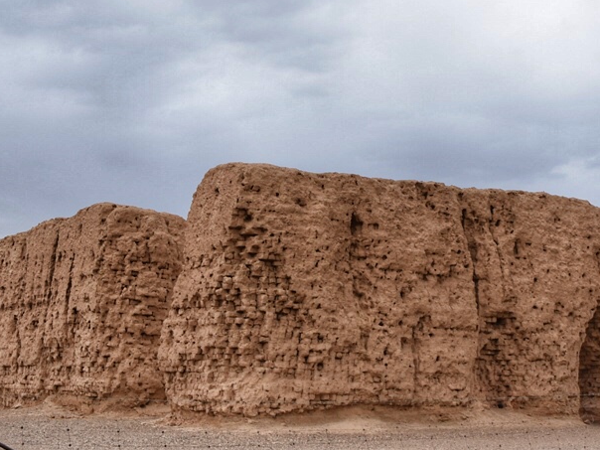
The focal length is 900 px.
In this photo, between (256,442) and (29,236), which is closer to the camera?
(256,442)

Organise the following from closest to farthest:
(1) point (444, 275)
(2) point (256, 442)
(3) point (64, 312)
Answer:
1. (2) point (256, 442)
2. (1) point (444, 275)
3. (3) point (64, 312)

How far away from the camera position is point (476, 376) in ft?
71.2

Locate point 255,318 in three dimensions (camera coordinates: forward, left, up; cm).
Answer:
(1930, 92, -198)

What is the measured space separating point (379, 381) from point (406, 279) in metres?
2.42

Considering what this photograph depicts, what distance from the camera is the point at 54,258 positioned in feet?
85.9

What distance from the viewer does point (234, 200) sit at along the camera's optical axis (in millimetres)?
19630

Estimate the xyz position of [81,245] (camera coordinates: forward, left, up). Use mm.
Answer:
(24693, 5832, -563)

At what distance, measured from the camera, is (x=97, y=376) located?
76.5 feet

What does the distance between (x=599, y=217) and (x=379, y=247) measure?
7.18m

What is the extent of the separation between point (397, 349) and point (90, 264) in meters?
8.72

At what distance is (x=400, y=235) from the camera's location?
821 inches

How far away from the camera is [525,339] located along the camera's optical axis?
2202 cm

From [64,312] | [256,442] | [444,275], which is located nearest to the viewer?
[256,442]

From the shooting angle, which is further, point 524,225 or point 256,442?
point 524,225

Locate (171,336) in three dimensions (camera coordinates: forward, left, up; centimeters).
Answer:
(2135, 297, -259)

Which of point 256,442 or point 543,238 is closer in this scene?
point 256,442

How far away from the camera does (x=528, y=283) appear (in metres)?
22.3

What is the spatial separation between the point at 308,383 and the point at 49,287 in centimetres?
1017

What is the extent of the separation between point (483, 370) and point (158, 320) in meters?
8.40

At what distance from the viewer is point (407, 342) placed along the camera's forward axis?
2049 centimetres

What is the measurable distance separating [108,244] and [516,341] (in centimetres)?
1064

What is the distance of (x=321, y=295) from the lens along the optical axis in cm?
1956
